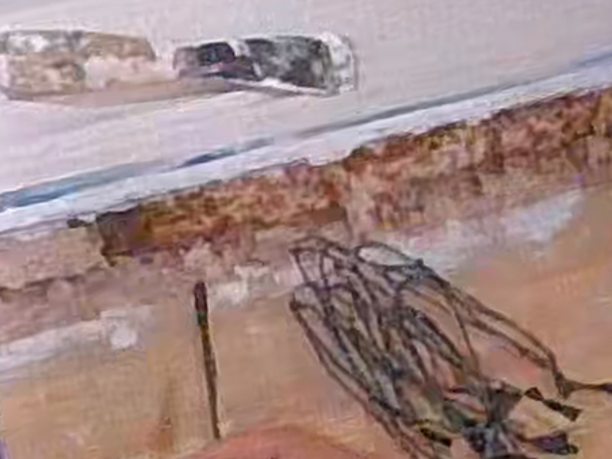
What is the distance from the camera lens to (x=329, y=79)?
546 mm

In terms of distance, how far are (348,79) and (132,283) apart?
0.148m

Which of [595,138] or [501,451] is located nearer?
[501,451]

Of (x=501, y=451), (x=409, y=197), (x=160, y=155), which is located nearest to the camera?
(x=501, y=451)

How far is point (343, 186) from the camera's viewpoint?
557mm

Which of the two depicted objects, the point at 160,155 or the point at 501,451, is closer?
the point at 501,451

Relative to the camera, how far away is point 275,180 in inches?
21.63

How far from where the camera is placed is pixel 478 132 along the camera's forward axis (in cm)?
57.5

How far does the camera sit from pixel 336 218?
55.8 centimetres

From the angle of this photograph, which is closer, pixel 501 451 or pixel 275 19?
pixel 501 451

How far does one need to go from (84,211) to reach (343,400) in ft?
0.472

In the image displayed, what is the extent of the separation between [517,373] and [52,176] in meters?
0.233

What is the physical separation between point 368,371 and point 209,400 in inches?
2.94

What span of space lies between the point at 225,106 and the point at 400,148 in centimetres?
9.5

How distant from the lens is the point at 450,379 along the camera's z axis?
49.5 centimetres

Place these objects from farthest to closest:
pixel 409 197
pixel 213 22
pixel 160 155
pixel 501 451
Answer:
pixel 213 22 → pixel 409 197 → pixel 160 155 → pixel 501 451

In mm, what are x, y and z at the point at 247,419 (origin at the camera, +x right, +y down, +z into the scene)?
(-27, 86, 485)

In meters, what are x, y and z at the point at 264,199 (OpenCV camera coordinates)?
(-0.021, -0.015, 0.549)

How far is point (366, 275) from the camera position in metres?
0.534

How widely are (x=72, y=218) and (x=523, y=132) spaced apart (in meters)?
0.251

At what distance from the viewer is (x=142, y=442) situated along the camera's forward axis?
47.6 cm

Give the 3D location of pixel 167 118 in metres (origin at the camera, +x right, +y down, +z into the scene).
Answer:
(-0.066, -0.053, 0.524)

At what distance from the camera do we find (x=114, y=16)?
2.106ft
